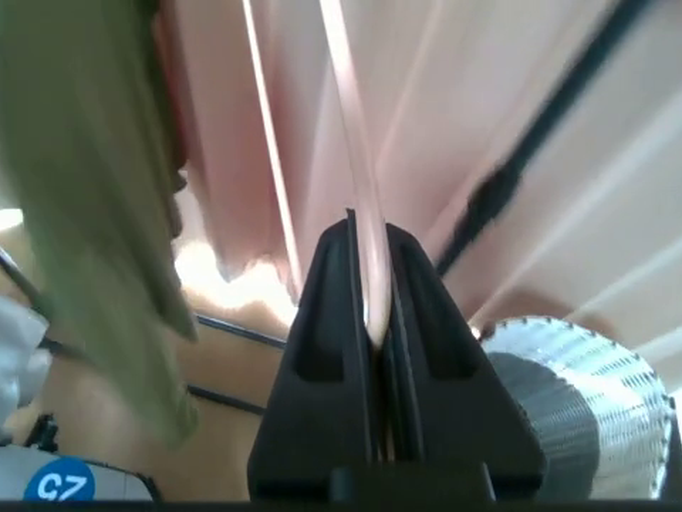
[request] Could you figure out which of the spot at (529, 246) and the spot at (621, 162) is farther away?
[reply] spot at (529, 246)
[request] Could you figure out which of the spot at (648, 394) and the spot at (490, 280) is farther away?
[reply] spot at (490, 280)
[request] Could you figure out which of the spot at (540, 49) and the spot at (61, 444) is farther away?
[reply] spot at (61, 444)
[request] dist the spot at (540, 49) to the spot at (490, 280)? Use mm. Leave out the unit.
[reply] 510
[request] How far back from the lens is the spot at (334, 252)? Use mm. Leave out the unit.
[reply] 117
[request] How far apart, point to point, are the spot at (334, 252) and the spot at (648, 394)? Use mm. Leave out the unit.
[reply] 830
